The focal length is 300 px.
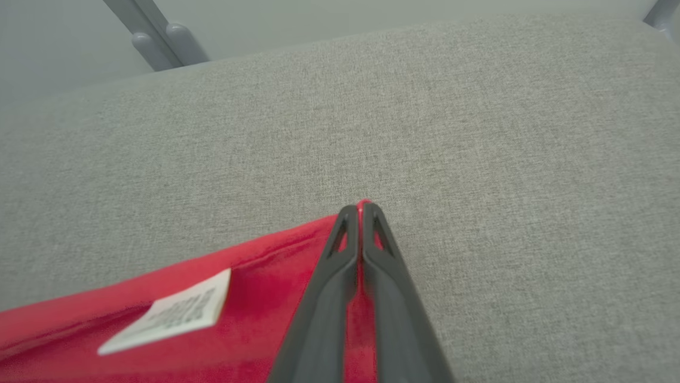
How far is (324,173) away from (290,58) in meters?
0.118

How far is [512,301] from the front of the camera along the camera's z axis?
0.441 ft

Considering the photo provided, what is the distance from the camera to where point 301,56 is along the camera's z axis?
0.779 ft

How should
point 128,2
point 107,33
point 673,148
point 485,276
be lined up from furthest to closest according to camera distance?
point 107,33 → point 128,2 → point 673,148 → point 485,276

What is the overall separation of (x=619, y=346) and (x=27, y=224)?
13.30 inches

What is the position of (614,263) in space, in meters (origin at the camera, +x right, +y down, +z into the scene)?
(0.135, 0.035, 0.137)

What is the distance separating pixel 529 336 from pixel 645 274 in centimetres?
6.8

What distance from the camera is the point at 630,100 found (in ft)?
0.592

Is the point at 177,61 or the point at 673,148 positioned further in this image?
the point at 177,61

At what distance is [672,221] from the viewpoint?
143 mm

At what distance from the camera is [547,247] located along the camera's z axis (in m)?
0.144

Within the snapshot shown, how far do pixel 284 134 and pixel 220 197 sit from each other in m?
0.056

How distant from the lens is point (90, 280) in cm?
16.3

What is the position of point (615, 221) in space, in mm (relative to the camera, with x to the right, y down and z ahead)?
(144, 16, 146)

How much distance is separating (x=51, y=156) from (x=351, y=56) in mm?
239

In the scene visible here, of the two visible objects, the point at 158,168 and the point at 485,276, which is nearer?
the point at 485,276

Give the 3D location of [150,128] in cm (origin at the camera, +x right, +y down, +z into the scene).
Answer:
(-13.9, -4.6, 21.7)

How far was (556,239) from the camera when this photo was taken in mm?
145

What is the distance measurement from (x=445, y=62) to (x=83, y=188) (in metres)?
0.265

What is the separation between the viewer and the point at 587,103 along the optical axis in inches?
7.14

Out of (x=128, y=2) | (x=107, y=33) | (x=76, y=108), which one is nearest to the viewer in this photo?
(x=76, y=108)

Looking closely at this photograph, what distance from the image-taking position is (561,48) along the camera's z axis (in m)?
0.208

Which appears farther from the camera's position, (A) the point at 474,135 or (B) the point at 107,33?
(B) the point at 107,33
